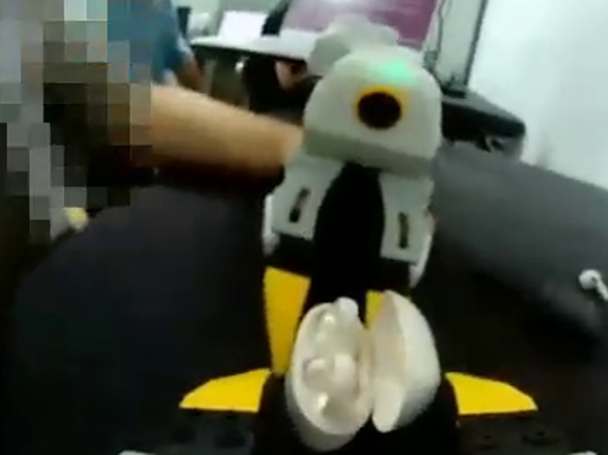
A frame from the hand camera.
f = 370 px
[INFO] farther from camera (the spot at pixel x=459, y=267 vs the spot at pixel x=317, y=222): the spot at pixel x=459, y=267
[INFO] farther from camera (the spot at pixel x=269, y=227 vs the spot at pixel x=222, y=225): the spot at pixel x=222, y=225
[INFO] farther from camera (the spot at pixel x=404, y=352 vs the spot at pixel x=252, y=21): the spot at pixel x=252, y=21
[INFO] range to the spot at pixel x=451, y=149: 54.5 cm
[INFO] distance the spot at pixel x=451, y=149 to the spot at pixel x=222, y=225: 42.7 cm
